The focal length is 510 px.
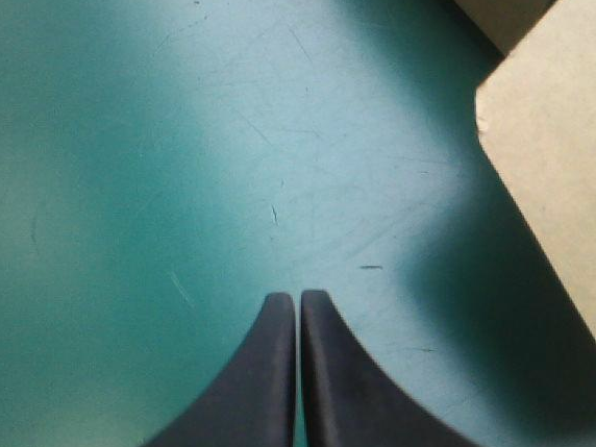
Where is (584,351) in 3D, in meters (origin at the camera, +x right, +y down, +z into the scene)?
(0.116, 0.052, 0.216)

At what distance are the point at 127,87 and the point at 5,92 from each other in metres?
0.066

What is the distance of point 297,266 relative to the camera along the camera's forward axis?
23.4 centimetres

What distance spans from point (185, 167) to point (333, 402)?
196mm

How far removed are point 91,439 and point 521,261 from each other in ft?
0.639

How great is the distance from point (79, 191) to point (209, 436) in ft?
0.697

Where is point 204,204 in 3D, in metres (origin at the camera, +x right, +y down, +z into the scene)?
(-0.045, -0.009, 0.246)

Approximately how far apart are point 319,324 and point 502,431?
0.478ft

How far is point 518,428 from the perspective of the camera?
0.208 metres

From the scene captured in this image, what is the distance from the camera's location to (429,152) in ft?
0.817

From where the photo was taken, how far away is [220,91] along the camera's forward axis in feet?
0.878

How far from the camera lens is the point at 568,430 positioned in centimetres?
20.7

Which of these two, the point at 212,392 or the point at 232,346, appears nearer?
the point at 212,392

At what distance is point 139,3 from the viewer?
29.1 centimetres

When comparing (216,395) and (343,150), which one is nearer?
(216,395)

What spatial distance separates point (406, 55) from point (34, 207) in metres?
0.203

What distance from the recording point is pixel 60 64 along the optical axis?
27.9cm

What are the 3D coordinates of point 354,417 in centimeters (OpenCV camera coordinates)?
(0.8, 2.6, 7.1)

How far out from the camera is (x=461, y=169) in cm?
24.5

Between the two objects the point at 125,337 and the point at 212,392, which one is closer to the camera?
the point at 212,392

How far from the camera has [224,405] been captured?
0.244 ft
